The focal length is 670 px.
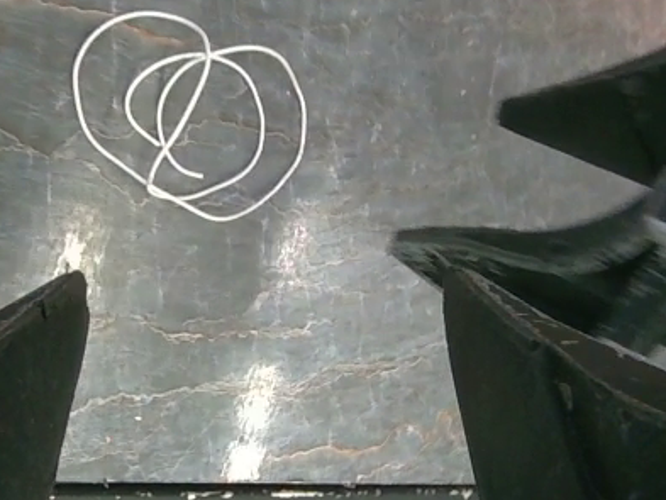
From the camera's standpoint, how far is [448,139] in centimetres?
36.5

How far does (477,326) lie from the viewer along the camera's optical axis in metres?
0.129

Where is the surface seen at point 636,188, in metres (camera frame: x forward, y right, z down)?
(0.489, 0.214, -0.044)

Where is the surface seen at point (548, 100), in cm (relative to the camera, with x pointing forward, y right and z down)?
(28.5, 9.0, -6.3)

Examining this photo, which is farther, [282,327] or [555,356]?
[282,327]

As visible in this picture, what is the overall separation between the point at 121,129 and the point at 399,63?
151mm

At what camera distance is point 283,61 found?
0.964 feet

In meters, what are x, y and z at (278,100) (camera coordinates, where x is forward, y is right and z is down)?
(0.295, -0.025, -0.067)

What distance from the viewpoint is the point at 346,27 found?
1.026 ft

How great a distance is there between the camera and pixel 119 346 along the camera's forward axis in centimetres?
26.4

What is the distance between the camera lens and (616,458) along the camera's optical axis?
0.262 feet

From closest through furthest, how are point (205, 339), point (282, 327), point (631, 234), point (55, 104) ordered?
point (631, 234)
point (55, 104)
point (205, 339)
point (282, 327)

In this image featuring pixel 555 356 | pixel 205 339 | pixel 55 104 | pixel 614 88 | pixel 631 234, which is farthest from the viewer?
pixel 205 339

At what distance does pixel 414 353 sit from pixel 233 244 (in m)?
0.132

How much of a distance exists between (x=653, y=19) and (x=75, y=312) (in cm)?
47.4

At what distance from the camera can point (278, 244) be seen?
0.306m

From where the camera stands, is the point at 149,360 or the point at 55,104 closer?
the point at 55,104

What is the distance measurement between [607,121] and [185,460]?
0.746ft

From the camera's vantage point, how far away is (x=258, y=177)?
0.294 m

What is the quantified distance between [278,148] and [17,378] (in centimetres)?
20.5

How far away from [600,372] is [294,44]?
0.776 feet

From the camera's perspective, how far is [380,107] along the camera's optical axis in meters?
0.332

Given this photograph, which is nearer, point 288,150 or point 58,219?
point 58,219
